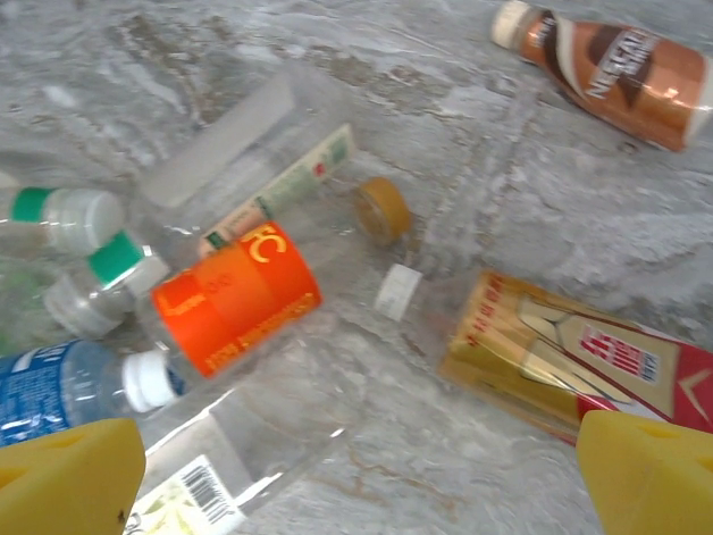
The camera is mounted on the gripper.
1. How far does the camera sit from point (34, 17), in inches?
14.6 in
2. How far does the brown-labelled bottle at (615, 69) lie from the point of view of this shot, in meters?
0.291 m
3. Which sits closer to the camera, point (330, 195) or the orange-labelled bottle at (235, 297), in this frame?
the orange-labelled bottle at (235, 297)
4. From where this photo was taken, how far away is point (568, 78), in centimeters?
31.7 cm
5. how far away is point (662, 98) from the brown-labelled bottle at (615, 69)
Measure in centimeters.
3.4 cm
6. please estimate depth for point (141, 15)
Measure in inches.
14.6 in
